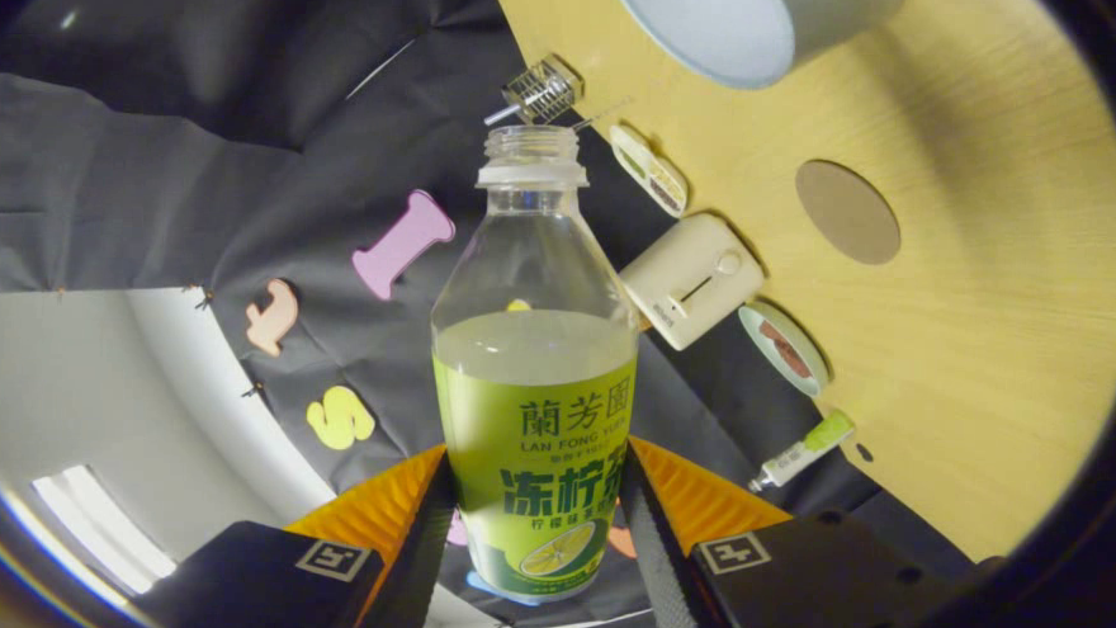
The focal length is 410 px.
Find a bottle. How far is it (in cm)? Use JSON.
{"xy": [537, 322], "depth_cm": 9.6}
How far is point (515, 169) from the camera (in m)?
0.103
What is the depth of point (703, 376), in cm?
76.3
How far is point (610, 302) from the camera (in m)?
0.104
